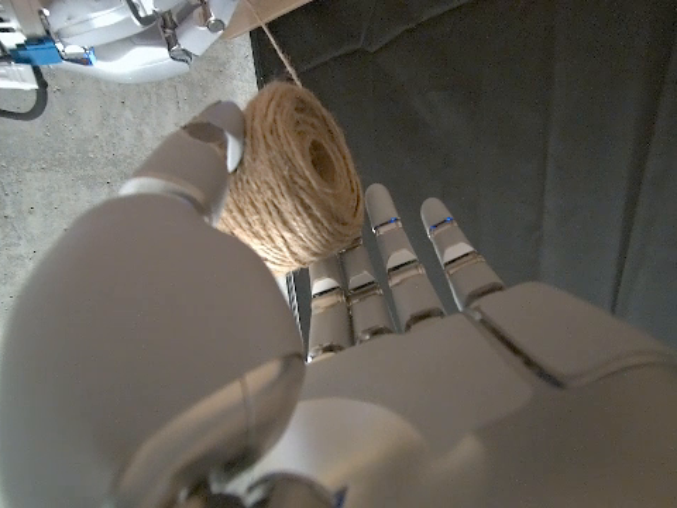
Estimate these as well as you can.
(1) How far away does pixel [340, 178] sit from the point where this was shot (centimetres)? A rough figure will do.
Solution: Pixel [340, 178] sits about 13 cm away.
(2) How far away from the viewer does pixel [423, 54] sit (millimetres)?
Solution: I'd say 504 mm.
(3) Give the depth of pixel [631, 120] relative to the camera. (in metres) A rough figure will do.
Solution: It's roughly 0.35 m from the lens.
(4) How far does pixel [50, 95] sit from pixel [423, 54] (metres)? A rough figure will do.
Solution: Straight line: 0.69 m.
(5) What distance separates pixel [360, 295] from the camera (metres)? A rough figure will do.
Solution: Looks like 0.13 m.
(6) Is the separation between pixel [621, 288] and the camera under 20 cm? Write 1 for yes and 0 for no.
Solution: 0
